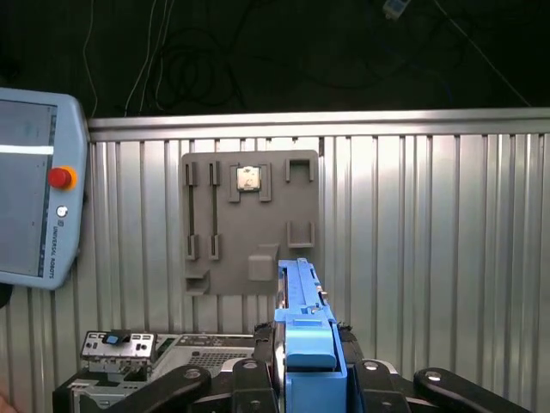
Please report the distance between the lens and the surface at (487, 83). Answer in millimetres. 1279 mm
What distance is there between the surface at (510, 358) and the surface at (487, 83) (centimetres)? 114.0 cm
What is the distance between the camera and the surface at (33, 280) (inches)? 20.2 in
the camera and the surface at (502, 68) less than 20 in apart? nope
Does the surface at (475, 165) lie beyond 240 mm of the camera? yep
